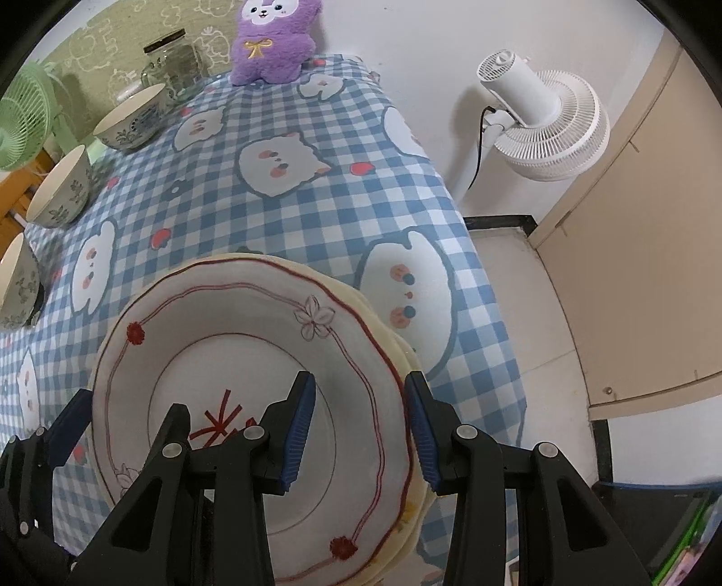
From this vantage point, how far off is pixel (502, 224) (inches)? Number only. 43.7
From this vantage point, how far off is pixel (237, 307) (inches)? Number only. 5.2
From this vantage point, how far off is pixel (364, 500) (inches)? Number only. 4.1
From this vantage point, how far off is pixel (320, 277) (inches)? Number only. 5.0
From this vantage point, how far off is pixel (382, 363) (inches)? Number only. 4.5
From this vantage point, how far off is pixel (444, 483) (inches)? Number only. 2.5
